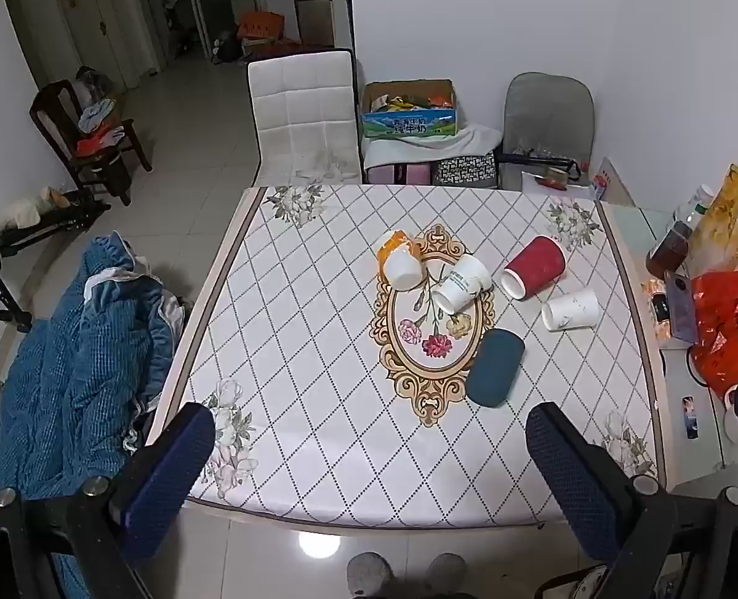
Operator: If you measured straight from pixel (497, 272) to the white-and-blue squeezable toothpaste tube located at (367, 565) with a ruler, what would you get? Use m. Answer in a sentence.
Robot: This photo doesn't show any white-and-blue squeezable toothpaste tube.
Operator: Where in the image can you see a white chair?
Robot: (304, 120)
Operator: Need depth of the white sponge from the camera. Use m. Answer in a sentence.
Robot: No white sponge in view, so I can't say.
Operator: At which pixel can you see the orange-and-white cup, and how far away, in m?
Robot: (401, 259), 0.649 metres
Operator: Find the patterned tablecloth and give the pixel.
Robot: (304, 367)
